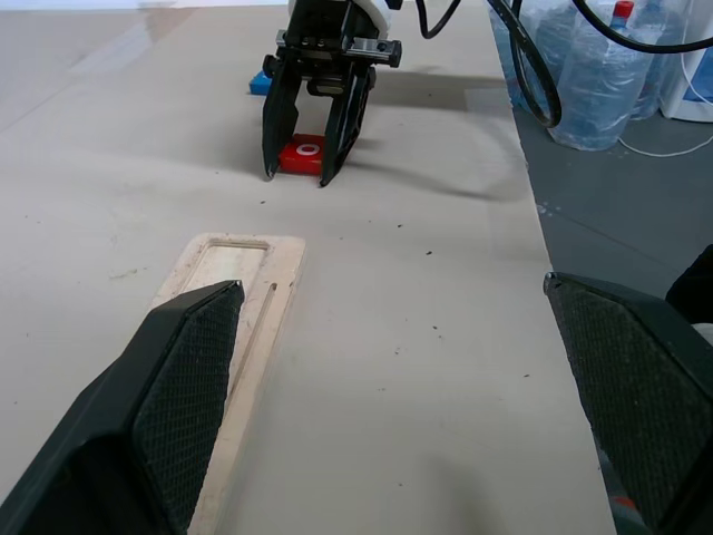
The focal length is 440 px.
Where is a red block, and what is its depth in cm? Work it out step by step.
Position in the image: (301, 158)
Edge pixels: (282, 152), (321, 156)
Apparent size = √((321 − 282)² + (156 − 152)²) = 39 px
Physical size ≈ 2.5 cm
Depth = focal length × physical size / apparent size = 440 × 2.5 / 39 = 28.2 cm
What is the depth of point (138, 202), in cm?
25.9
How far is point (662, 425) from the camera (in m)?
0.066
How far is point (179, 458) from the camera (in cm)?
6.8
